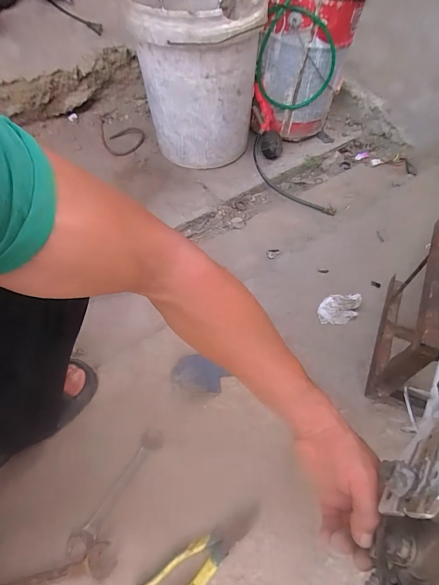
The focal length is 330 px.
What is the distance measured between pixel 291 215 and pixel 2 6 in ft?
3.416

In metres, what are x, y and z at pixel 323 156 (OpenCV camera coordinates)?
(0.318, -0.413, 1.004)

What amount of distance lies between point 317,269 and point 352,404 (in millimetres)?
300

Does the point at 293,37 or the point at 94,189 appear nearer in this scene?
the point at 94,189

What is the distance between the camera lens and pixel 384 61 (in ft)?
3.679

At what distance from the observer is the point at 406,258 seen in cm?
76.6

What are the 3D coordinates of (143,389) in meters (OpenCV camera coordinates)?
(-0.140, 0.178, 0.602)

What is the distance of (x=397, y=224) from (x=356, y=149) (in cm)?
34.7

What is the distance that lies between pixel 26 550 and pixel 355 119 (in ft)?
4.354

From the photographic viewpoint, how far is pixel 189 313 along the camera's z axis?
321 millimetres

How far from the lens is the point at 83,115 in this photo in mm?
1080

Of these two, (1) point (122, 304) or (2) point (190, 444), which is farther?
(1) point (122, 304)

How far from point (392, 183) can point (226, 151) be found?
1.583 feet

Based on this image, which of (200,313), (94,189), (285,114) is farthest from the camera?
(285,114)

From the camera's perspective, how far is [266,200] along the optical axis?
946mm

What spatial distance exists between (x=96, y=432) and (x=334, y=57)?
39.41 inches

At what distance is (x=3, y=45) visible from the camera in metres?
0.911

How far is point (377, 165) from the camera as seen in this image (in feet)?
3.283

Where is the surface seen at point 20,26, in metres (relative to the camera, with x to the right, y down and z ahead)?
(-0.582, -0.779, 0.980)

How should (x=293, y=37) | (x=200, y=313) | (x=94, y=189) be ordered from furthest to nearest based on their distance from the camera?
(x=293, y=37) > (x=200, y=313) > (x=94, y=189)

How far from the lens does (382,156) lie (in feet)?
3.348

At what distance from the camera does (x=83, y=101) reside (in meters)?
1.070
